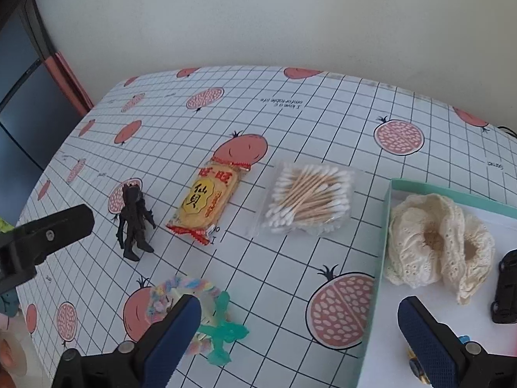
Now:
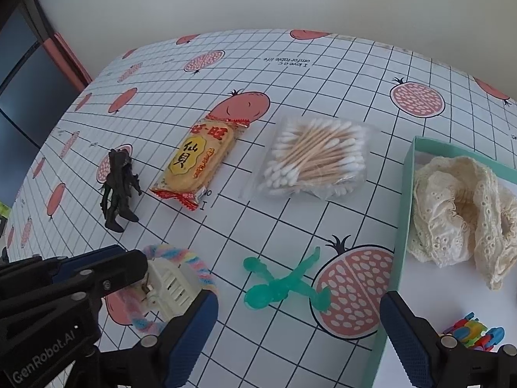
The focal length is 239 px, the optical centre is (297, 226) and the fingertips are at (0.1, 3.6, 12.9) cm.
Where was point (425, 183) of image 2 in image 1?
[399, 219]
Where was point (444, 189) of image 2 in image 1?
[415, 224]
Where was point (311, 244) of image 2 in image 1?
[305, 273]
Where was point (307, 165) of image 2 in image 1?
[301, 207]
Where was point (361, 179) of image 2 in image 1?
[347, 217]
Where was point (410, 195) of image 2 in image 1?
[386, 231]
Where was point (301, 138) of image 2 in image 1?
[296, 183]
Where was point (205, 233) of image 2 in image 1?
[216, 264]
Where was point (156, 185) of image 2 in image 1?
[171, 221]
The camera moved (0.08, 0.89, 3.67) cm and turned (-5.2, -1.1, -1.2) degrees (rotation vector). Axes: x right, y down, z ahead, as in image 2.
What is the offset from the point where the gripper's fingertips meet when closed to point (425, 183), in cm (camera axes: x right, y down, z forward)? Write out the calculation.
In image 1: (399, 219)
Lens distortion: too large to triangulate
Estimated depth ≈ 13.9 cm
Right of the camera ≈ 8.4 cm
Down from the camera ≈ -2.8 cm
Offset = (right, down, depth) - fingertips = (8.4, -2.8, 13.9) - (0.1, 3.6, 12.9) = (8.3, -6.4, 1.0) cm
Would the fingertips close on that exact spot? no
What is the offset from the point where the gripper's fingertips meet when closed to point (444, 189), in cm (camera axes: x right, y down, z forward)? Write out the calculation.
In image 1: (415, 224)
Lens distortion: too large to triangulate
Estimated depth ≈ 13.2 cm
Right of the camera ≈ 9.5 cm
Down from the camera ≈ -2.4 cm
Offset = (right, down, depth) - fingertips = (9.5, -2.4, 13.2) - (0.1, 3.6, 12.9) = (9.4, -6.0, 0.3) cm
Would the fingertips close on that exact spot? no
